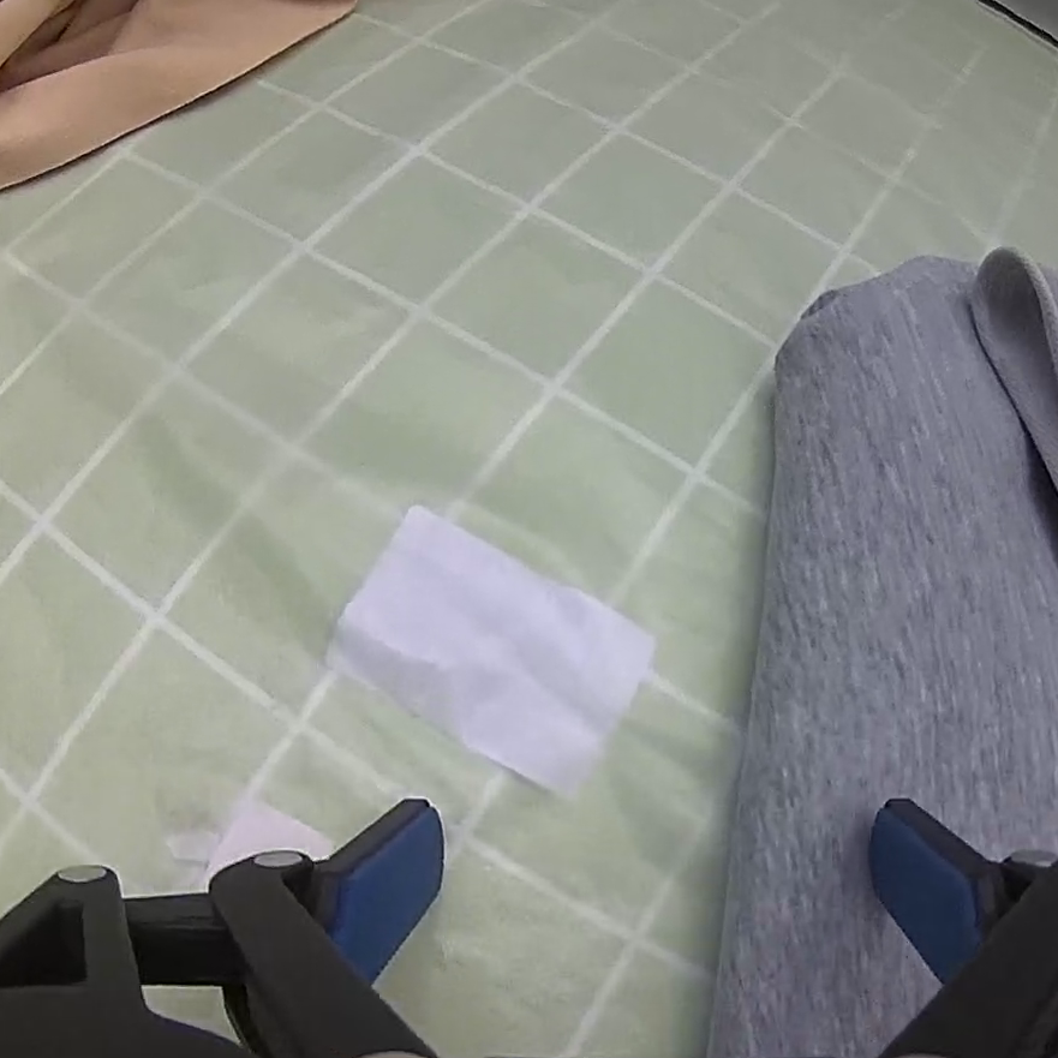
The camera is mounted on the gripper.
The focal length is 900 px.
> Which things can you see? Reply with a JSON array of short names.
["green checked sheet", "white rectangular piece", "small pale pink piece", "grey cloth", "peach cloth", "gripper jaws"]
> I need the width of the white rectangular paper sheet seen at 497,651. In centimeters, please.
Close to 3.7 centimetres.
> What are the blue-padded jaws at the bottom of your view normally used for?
They are used for gripping and picking up objects.
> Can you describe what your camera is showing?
A crumpled white rectangular piece lies on a light green sheet with a white grid pattern, with a grey cloth to the right, part of a peach cloth at the top left, and dark gripper jaws with blue pads at the bottom.
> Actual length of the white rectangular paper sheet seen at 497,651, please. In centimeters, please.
I'd say 5.9 centimetres.
